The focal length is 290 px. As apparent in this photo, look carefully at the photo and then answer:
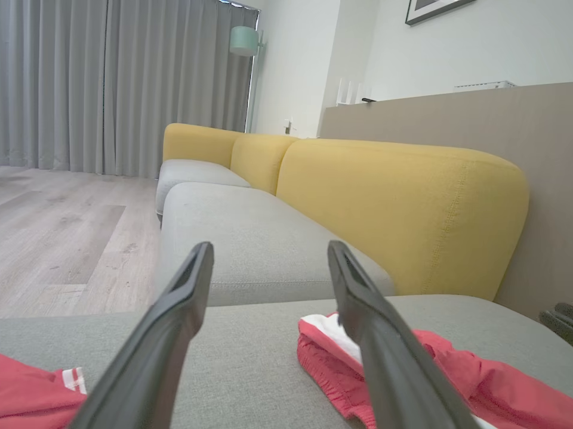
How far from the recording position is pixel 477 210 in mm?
711

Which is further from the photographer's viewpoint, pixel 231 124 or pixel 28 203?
pixel 231 124

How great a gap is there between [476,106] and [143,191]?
2.477m

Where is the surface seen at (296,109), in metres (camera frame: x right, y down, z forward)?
(0.072, -0.786, 2.225)

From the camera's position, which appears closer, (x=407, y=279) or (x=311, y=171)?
(x=407, y=279)

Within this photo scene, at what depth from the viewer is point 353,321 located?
8.2cm

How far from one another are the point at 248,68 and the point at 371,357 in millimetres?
3780

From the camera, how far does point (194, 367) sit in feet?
0.918

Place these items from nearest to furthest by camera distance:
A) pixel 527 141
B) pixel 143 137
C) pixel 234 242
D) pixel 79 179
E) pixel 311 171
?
pixel 234 242 < pixel 527 141 < pixel 311 171 < pixel 79 179 < pixel 143 137

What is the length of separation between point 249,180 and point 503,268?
61.87 inches

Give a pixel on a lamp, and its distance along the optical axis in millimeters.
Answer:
[243,40], 2826 millimeters

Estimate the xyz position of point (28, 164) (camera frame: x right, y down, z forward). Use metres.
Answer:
(-2.604, -0.516, 2.751)

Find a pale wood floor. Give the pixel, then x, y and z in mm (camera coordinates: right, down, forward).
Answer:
(6, 238), at (-1307, 107, 1244)

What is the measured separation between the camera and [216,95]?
333.7 centimetres

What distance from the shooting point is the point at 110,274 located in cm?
110.7

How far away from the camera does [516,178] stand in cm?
75.8

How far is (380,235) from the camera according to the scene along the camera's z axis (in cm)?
87.8

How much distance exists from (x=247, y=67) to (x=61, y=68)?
1.883m

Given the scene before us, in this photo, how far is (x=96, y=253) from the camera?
1.270 metres
